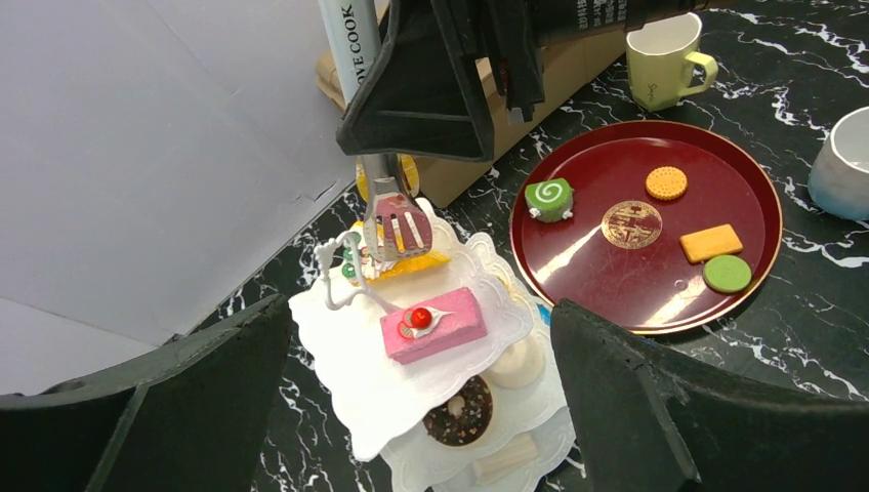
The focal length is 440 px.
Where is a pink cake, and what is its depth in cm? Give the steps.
Pixel: (454, 328)
Endpoints: (385, 343), (480, 309)
Size in the image = √((480 − 385)² + (343 − 309)²) = 101 px
Actual size ≈ 6.6 cm
Distance = focal length × actual size / size in the image = 440 × 6.6 / 101 = 28.8 cm
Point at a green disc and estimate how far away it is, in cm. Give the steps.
Pixel: (726, 271)
Endpoints: (727, 255), (727, 292)
Size in the image = 292 − 255 = 37 px
Actual size ≈ 4.3 cm
Distance = focal length × actual size / size in the image = 440 × 4.3 / 37 = 51.1 cm
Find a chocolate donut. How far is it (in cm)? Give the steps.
Pixel: (457, 420)
Endpoints: (435, 439), (491, 395)
Size in the image = √((491 − 435)² + (439 − 395)²) = 71 px
Actual size ≈ 6.1 cm
Distance = focal length × actual size / size in the image = 440 × 6.1 / 71 = 37.8 cm
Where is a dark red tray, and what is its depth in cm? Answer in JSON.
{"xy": [625, 274], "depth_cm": 53.5}
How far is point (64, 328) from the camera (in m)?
0.66
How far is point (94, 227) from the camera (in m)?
0.62
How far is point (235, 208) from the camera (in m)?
0.72
